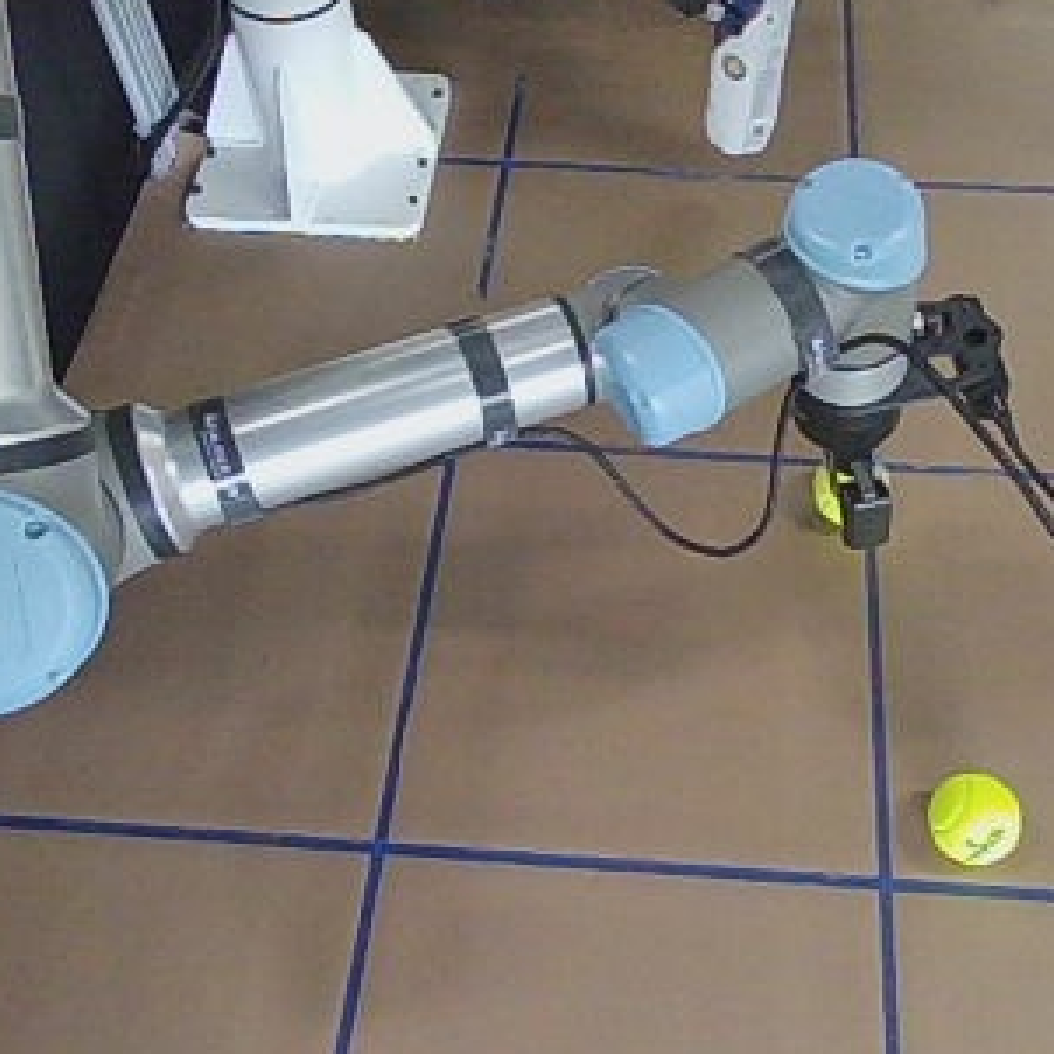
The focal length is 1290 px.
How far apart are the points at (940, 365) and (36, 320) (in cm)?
52.3
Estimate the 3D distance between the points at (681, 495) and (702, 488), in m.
0.02
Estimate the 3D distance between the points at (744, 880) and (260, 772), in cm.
40.1
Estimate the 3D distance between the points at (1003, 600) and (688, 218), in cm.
55.1
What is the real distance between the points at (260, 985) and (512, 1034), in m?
0.19
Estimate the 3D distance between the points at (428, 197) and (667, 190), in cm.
26.5
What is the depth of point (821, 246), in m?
0.69
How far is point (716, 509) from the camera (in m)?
1.21
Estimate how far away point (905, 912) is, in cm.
99.5
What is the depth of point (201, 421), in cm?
75.8
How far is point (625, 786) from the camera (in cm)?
105.3
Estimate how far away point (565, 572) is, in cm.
116.6
